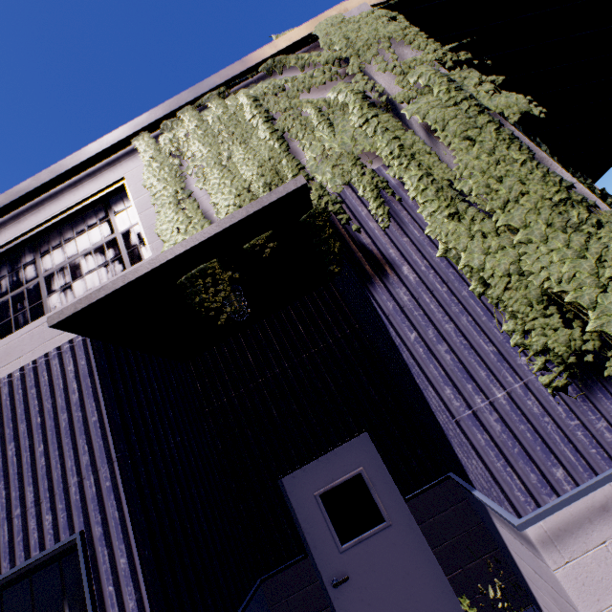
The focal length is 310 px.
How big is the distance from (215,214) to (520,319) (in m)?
3.42

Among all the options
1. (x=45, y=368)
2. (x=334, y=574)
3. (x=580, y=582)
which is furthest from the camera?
(x=334, y=574)

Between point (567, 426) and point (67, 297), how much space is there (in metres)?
5.55

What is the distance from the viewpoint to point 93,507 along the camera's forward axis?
293cm

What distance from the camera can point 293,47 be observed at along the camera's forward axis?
4477mm

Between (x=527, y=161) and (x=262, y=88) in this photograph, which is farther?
(x=262, y=88)

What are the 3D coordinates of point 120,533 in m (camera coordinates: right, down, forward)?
(-1.70, 2.08, 2.81)

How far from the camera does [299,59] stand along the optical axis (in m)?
4.36

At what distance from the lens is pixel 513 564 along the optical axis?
3.43m

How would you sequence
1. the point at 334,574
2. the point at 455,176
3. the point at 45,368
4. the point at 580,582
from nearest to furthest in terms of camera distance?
the point at 580,582, the point at 455,176, the point at 45,368, the point at 334,574

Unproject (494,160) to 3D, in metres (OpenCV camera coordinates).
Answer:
(1.83, -1.42, 2.97)

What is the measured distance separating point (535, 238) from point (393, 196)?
1403 mm

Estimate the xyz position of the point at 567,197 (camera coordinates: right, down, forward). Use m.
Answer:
(2.33, -0.97, 2.73)

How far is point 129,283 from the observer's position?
3121 mm

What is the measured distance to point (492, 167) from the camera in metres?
2.95

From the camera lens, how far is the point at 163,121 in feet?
14.7

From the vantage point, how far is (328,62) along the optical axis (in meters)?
4.28

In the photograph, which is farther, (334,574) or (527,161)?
(334,574)

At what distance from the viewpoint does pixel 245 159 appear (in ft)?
12.8

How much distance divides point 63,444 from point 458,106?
5487 mm

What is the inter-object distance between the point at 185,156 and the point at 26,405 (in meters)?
3.59

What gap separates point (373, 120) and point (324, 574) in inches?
234

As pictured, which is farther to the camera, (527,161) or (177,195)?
(177,195)
